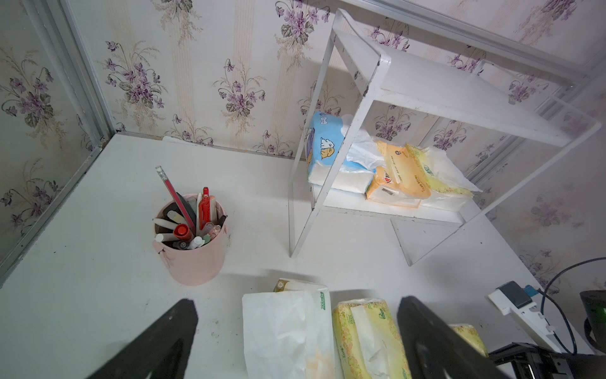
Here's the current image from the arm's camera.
- I need to center on the pink pen cup seen at (196, 258). Shift left or right?
= left
- With 10 in more along my pointing direction, would I still be short of the pink pen cup seen at (196, 258)?
= No
